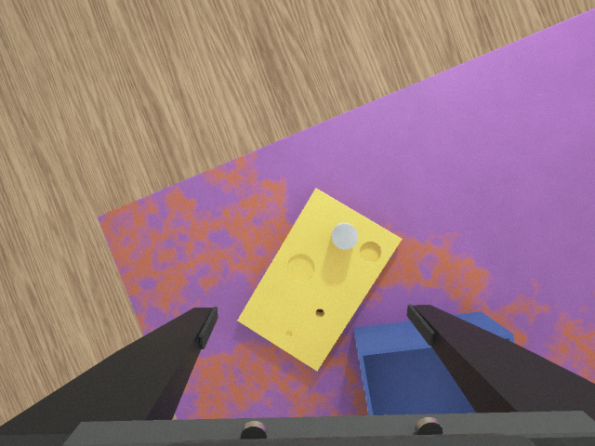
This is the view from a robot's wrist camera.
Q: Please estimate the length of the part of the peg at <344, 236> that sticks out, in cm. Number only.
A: 2.7
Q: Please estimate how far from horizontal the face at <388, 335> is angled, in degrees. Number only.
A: 90
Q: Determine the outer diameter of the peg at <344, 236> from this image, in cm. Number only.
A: 2.7
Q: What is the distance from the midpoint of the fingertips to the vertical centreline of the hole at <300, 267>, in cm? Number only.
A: 3.7
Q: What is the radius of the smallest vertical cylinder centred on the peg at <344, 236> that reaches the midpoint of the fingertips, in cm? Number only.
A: 2.7
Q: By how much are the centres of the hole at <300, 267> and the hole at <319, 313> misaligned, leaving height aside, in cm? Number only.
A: 5.8
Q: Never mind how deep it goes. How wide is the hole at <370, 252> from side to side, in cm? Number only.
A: 2.5
